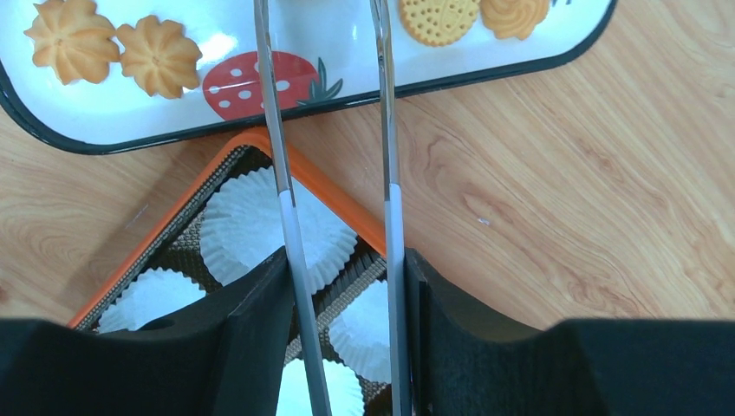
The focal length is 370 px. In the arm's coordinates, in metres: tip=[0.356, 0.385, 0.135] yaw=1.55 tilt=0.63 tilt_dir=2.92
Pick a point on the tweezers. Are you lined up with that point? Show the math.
Tweezers: at (289, 216)
Where the gripper would land, going straight down: (339, 220)
Gap right in the image ≈ -0.022 m
Gap up in the image ≈ 0.019 m
Image right, in the arm's axes = (cos(yaw), sin(yaw)) = (cos(1.55), sin(1.55)) = (0.021, 1.000)
Image up, in the arm's axes = (-sin(yaw), cos(yaw)) = (-1.000, 0.021)
Move = gap right × image right + gap up × image up = -0.022 × (0.021, 1.000) + 0.019 × (-1.000, 0.021) = (-0.019, -0.022) m
New position = tip + move = (0.356, 0.385) + (-0.019, -0.022) = (0.337, 0.363) m
Length of the move = √((-0.019)² + (-0.022)²) = 0.029 m
Lined up (within 0.02 m)? 0.029 ≥ 0.02, so no
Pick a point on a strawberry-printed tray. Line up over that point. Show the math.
Strawberry-printed tray: at (93, 119)
Where the gripper would land, going straight down: (339, 220)
Gap right in the image ≈ -0.136 m
Gap up in the image ≈ 0.051 m
Image right, in the arm's axes = (cos(yaw), sin(yaw)) = (cos(1.55), sin(1.55)) = (0.021, 1.000)
Image up, in the arm's axes = (-sin(yaw), cos(yaw)) = (-1.000, 0.021)
Move = gap right × image right + gap up × image up = -0.136 × (0.021, 1.000) + 0.051 × (-1.000, 0.021) = (-0.054, -0.135) m
New position = tip + move = (0.356, 0.385) + (-0.054, -0.135) = (0.302, 0.250) m
Length of the move = √((-0.054)² + (-0.135)²) = 0.145 m
Lined up before the move (within 0.02 m)? 0.145 ≥ 0.02, so no
